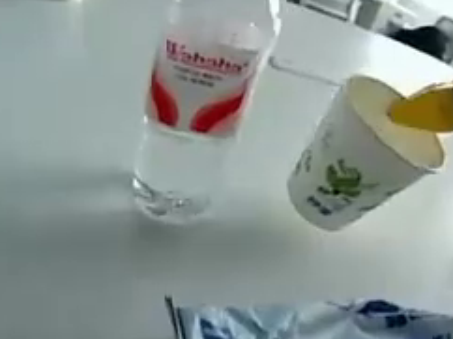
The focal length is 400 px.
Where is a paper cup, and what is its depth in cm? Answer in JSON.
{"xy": [362, 158], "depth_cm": 20.4}
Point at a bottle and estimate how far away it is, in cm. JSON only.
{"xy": [216, 45], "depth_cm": 16.0}
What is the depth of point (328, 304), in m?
0.212
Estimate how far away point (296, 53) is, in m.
0.583
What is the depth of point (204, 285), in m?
0.205
